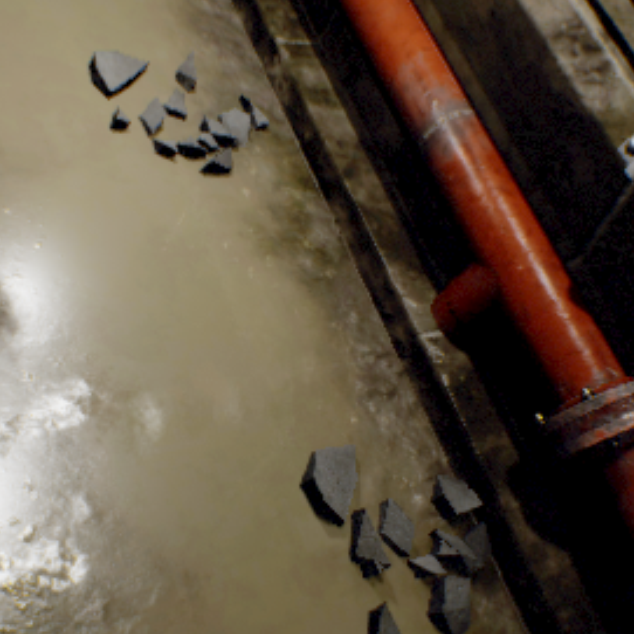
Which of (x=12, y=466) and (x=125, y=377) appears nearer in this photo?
(x=12, y=466)

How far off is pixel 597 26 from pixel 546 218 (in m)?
0.57

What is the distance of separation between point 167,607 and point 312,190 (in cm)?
155

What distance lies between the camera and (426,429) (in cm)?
239

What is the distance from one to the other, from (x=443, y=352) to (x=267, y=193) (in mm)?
795

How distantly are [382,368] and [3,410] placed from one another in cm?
119

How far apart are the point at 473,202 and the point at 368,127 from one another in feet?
2.12

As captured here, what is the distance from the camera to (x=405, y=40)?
2495mm

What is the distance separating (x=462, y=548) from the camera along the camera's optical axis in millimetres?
2146

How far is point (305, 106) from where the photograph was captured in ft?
9.02

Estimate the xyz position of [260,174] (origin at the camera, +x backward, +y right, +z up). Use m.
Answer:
(-2.61, -0.21, 0.48)

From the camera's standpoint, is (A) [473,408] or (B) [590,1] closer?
(B) [590,1]

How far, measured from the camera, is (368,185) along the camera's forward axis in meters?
2.66

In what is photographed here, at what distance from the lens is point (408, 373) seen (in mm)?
2466

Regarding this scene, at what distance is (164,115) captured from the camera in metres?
2.43

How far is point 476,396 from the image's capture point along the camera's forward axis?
239 cm

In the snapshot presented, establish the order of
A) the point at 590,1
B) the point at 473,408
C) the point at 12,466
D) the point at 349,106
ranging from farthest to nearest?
the point at 349,106 > the point at 473,408 > the point at 590,1 > the point at 12,466

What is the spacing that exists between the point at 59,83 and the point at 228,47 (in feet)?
2.49

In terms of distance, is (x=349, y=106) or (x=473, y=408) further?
(x=349, y=106)

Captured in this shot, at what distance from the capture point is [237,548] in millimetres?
1846

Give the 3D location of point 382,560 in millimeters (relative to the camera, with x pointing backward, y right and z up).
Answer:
(-1974, 167, -652)

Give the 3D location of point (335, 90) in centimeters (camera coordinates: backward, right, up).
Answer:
(-285, 5, 83)

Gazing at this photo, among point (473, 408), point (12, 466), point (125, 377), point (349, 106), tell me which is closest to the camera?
point (12, 466)
